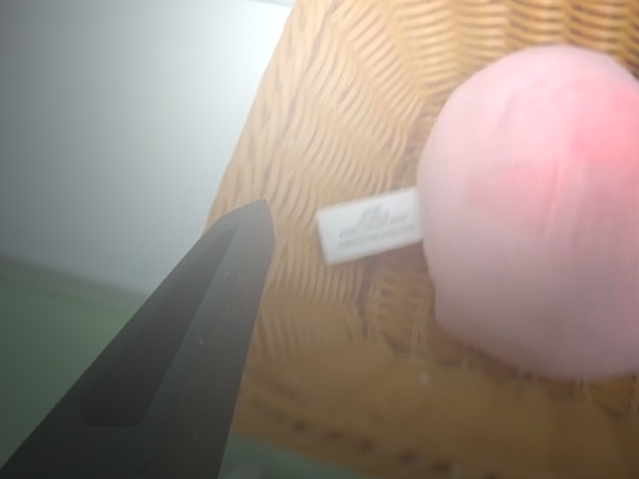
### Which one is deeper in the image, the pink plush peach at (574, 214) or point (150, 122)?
point (150, 122)

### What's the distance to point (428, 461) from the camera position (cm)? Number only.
19.2

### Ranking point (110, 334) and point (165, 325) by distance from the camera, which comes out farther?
point (110, 334)

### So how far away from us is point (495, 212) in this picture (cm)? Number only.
21.2

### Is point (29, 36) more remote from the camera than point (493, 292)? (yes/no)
Yes.

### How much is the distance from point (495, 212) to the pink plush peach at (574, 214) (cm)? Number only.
2.6

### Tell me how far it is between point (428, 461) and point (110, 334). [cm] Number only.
18.2

